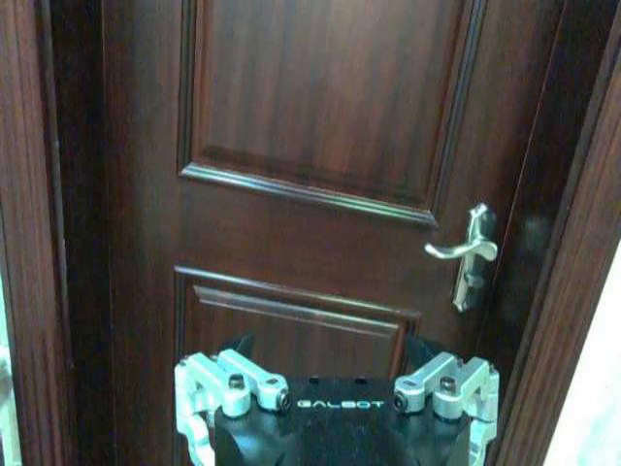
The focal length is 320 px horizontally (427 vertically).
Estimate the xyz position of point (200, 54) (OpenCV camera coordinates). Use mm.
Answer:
(-172, -209, 480)

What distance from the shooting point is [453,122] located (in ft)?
1.654

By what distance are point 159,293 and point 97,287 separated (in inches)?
3.76

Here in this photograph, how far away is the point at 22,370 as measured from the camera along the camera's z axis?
0.466 m

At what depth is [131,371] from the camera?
0.613 metres

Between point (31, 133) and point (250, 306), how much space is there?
14.22 inches

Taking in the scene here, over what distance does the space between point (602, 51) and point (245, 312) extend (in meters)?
0.607

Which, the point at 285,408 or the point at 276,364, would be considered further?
the point at 276,364

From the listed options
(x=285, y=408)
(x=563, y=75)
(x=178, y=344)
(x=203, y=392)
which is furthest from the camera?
(x=178, y=344)

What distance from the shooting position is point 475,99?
49.5cm

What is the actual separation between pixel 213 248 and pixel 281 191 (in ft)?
0.473

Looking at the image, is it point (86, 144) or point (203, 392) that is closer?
point (203, 392)

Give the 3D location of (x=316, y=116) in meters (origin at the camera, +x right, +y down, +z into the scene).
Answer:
(0.006, -0.144, 0.503)

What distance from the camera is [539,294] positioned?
1.515ft

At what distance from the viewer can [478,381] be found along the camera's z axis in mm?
143

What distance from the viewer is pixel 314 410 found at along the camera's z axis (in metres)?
0.143

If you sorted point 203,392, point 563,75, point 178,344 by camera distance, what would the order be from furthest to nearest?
point 178,344, point 563,75, point 203,392

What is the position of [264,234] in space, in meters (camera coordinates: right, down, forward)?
(-0.085, -0.004, 0.552)

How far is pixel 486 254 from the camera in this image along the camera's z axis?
509mm

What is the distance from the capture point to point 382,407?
0.141 m

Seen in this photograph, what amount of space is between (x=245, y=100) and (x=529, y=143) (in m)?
0.459

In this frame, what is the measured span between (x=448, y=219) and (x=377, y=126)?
0.175 m
